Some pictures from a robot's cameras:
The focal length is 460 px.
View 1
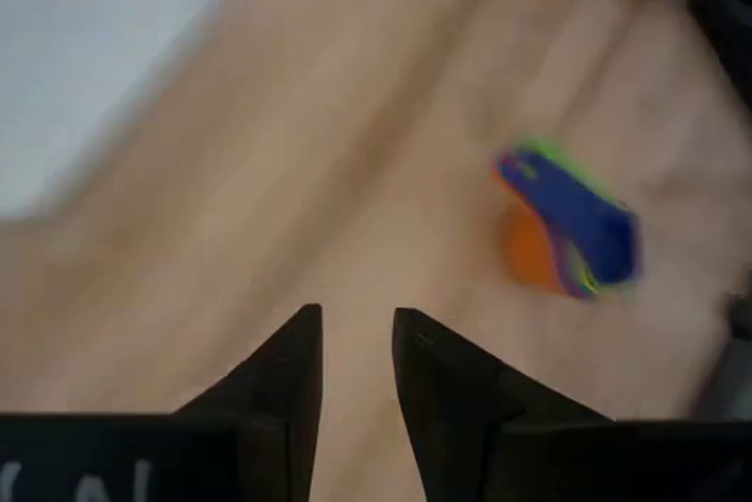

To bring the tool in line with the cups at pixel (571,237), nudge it right.
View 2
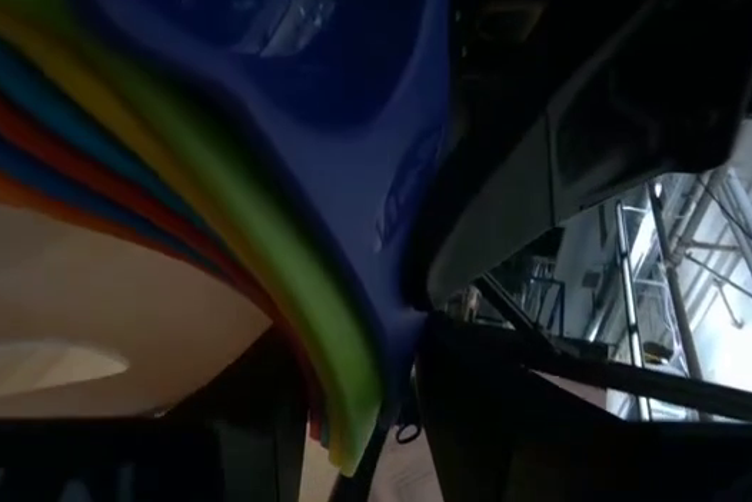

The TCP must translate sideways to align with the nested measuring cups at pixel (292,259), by 1.5 cm to the left.
